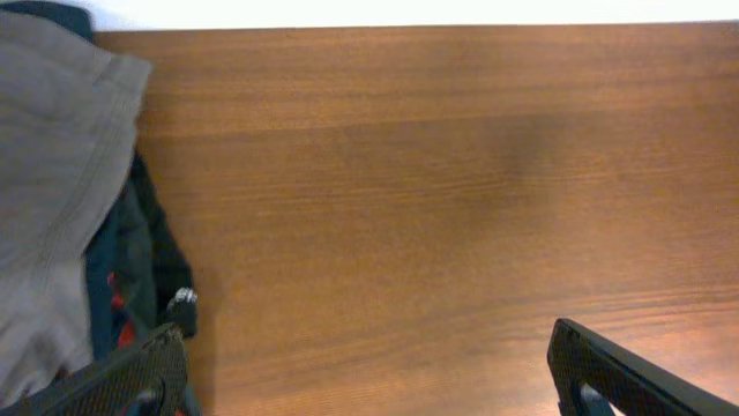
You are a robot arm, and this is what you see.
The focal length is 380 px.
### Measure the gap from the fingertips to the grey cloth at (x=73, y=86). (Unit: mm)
It measures 405 mm.

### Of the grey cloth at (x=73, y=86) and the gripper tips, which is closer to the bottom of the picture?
The gripper tips are nearer the bottom of the picture than the grey cloth at (x=73, y=86).

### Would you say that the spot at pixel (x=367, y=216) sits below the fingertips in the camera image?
No.

